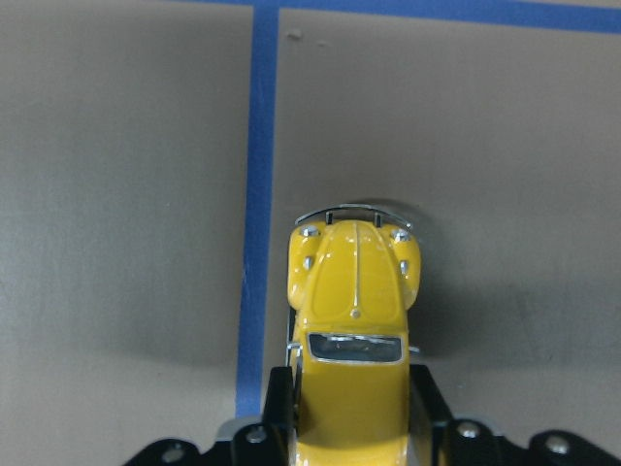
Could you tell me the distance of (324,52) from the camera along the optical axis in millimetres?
176

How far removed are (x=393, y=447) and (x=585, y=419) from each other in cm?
10.4

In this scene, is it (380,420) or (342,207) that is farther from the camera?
(342,207)

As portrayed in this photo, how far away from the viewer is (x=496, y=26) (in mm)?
178

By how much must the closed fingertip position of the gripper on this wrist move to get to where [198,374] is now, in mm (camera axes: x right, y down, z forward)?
(-59, -1, 23)

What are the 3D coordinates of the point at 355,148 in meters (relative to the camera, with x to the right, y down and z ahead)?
(0.017, -0.035, 0.179)

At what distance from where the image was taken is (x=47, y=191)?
0.176 metres

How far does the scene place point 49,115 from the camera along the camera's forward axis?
0.175 meters

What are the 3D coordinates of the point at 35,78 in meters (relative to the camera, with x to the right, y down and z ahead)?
(-0.107, -0.061, 0.173)

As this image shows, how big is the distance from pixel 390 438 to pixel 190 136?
0.130 metres

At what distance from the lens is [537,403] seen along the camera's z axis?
0.188 m

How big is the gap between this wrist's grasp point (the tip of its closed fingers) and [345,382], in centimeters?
2.7

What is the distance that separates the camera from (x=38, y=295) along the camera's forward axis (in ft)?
0.587

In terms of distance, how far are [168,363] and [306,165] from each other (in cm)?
9.7

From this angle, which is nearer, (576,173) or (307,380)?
(307,380)

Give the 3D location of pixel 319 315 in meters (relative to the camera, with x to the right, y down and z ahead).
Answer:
(0.002, 0.026, 0.143)

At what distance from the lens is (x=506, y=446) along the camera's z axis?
114mm

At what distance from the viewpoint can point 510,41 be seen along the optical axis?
179mm

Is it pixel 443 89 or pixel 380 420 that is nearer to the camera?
pixel 380 420

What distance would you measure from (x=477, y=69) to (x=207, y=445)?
0.187 m

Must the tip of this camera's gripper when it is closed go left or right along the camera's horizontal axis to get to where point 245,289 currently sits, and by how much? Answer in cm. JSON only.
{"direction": "left", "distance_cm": 3.9}

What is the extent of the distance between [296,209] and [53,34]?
0.115 metres

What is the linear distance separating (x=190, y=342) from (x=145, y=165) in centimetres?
7.3

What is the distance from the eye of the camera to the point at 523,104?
0.180m

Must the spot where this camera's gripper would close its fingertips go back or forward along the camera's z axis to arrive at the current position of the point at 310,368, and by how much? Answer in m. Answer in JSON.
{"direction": "back", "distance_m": 0.023}
